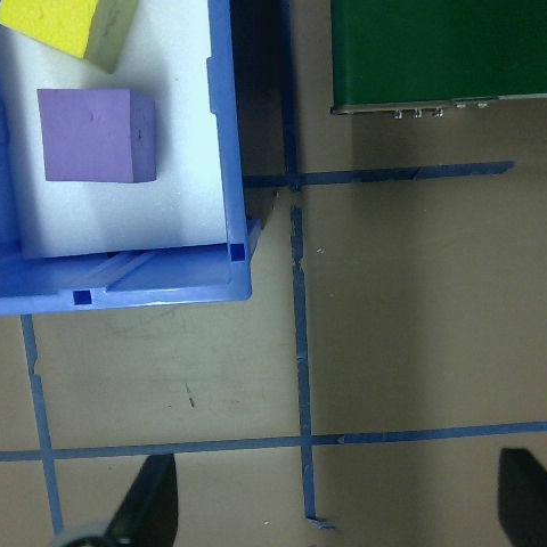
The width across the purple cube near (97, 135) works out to 7.7 cm.
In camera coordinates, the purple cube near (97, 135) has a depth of 34.2 cm.
